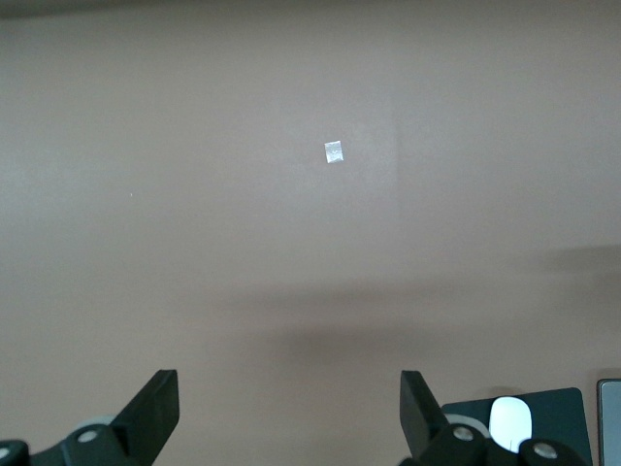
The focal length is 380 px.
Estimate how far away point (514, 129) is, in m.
0.53
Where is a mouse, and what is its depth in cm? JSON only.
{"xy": [509, 416], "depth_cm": 55.0}
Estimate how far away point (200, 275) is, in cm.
59.2
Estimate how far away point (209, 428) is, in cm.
61.0
